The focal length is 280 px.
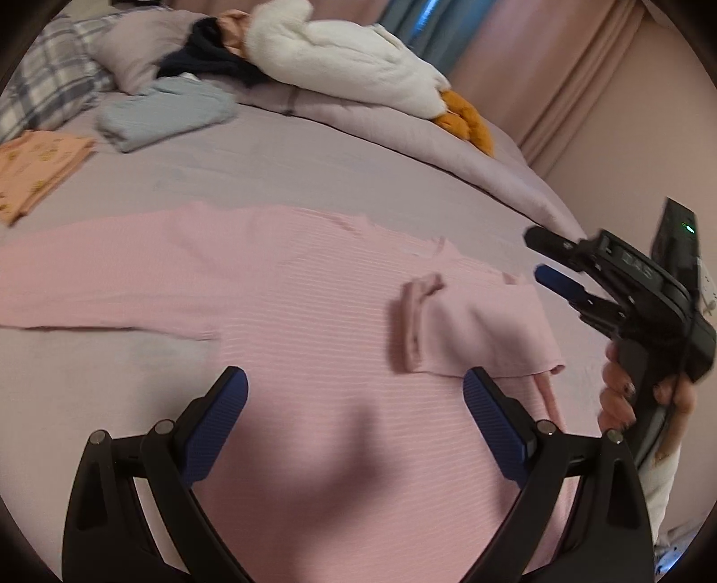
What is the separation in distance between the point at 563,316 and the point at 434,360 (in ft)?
1.232

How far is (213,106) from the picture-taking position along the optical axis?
1.120 ft

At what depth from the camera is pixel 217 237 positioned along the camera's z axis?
23.3 centimetres

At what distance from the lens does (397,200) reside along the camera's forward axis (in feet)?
1.323

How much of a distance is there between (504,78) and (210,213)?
152.0cm

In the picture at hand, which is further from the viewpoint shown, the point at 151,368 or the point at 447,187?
the point at 447,187

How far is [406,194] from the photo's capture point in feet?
1.400

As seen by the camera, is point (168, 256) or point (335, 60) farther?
point (335, 60)

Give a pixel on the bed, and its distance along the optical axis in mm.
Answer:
(314, 171), 366 mm

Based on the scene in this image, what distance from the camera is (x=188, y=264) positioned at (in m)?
0.204

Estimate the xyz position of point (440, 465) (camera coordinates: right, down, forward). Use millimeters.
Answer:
(64, 136, 179)

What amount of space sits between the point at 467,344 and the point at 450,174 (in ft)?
1.595

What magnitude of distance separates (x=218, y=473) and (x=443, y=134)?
2.323 feet

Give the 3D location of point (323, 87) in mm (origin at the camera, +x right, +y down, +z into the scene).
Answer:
(-71, -406, 429)

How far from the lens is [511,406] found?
0.258ft

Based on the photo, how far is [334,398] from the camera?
18.5 centimetres

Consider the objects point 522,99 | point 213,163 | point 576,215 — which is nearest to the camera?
point 213,163

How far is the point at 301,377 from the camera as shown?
0.185m
